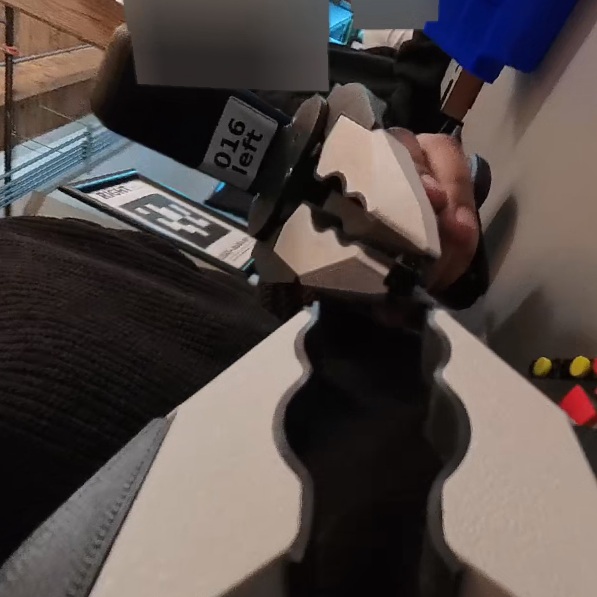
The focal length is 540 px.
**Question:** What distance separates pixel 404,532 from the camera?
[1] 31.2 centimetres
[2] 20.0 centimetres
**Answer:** 2

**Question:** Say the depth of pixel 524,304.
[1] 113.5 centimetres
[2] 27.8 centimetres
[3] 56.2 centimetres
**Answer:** 2

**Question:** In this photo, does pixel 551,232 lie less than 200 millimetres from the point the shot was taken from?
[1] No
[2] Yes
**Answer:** 1

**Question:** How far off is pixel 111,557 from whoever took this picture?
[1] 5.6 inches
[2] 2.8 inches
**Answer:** 2

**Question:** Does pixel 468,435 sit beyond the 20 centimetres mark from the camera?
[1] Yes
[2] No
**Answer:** 2

